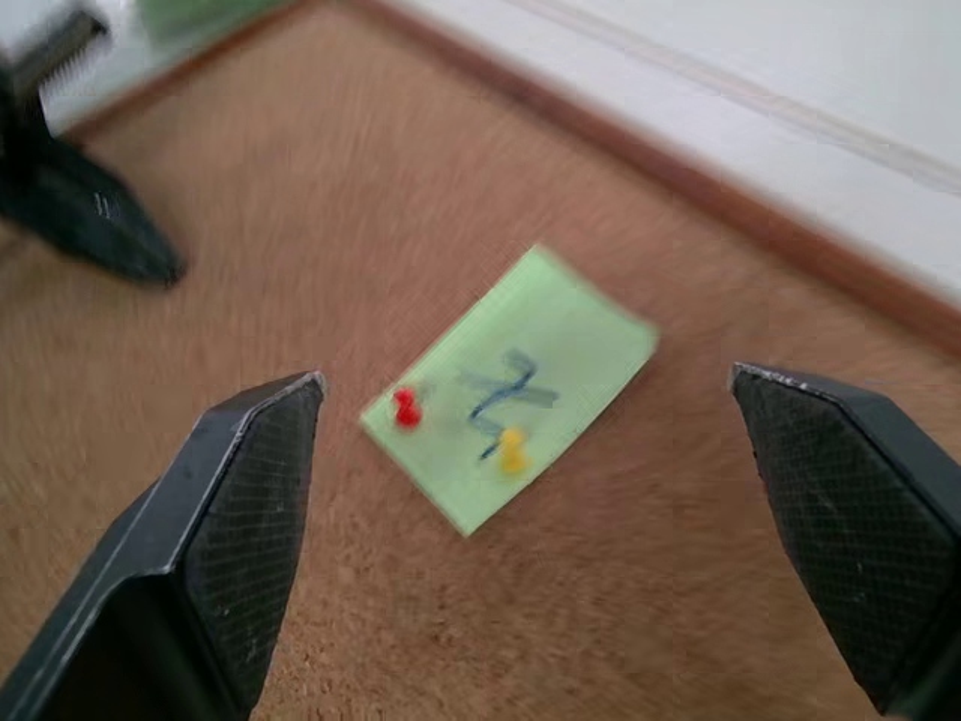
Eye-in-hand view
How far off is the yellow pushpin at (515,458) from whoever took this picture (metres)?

I'd estimate 0.161 metres.

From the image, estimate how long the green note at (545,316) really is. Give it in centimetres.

Approximately 8.0 centimetres.

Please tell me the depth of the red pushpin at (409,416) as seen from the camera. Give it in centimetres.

Close to 17.2 centimetres.

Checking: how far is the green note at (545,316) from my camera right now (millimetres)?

184 millimetres from the camera.

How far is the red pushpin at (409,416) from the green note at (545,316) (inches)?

2.1 inches or so.

